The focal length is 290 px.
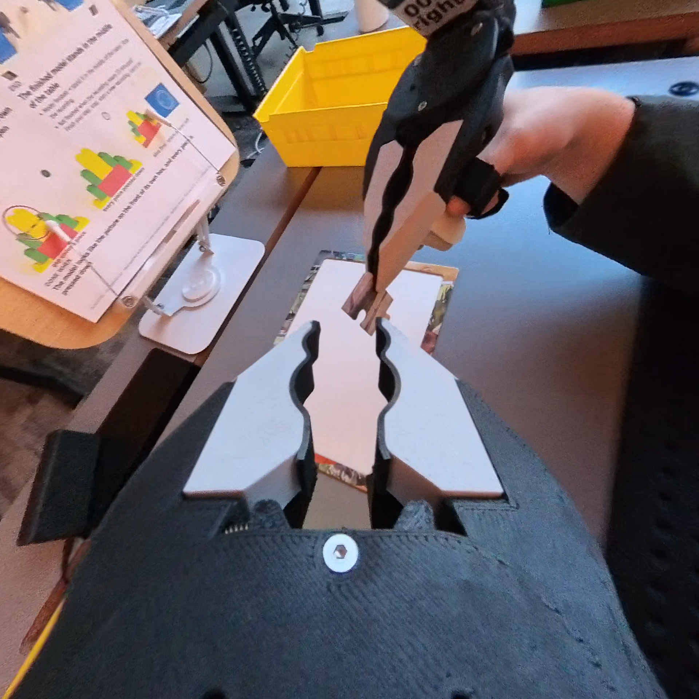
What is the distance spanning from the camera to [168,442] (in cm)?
7.5

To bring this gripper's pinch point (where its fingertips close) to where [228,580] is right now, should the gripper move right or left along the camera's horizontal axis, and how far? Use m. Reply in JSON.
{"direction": "left", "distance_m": 0.019}

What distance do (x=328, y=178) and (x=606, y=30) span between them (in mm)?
522

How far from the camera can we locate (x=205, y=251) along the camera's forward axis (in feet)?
1.73

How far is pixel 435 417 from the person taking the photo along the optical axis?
8.1 centimetres

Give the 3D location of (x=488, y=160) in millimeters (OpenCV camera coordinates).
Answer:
(86, -117, 181)

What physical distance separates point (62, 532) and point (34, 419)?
170.5cm

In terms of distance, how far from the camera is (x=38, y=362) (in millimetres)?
1678

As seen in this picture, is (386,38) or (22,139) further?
(386,38)

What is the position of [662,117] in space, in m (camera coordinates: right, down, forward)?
(0.219, -0.163, 0.206)

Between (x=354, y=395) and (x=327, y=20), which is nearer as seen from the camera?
(x=354, y=395)

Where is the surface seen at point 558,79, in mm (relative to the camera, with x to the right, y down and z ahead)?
(351, -452, 492)

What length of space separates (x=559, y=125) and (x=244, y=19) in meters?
3.90

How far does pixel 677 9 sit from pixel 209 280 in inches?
33.68

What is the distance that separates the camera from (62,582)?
14.15 inches

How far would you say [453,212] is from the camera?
7.43 inches

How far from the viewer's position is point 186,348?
1.504 ft

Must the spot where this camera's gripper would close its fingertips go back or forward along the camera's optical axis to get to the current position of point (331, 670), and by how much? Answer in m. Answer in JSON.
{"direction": "back", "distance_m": 0.114}

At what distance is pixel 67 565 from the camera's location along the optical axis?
0.37 m

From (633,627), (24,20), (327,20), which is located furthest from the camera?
(327,20)

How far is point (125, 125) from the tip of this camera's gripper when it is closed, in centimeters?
36.8

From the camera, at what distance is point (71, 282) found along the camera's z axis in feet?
0.98

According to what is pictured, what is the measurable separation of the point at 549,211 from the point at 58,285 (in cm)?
49.7

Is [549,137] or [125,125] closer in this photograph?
[549,137]

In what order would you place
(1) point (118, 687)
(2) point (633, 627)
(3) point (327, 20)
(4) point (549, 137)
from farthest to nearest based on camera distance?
(3) point (327, 20) > (2) point (633, 627) > (4) point (549, 137) > (1) point (118, 687)

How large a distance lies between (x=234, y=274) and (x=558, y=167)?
450 millimetres

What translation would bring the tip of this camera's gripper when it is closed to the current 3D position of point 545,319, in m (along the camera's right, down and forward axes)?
(0.227, -0.020, 0.185)
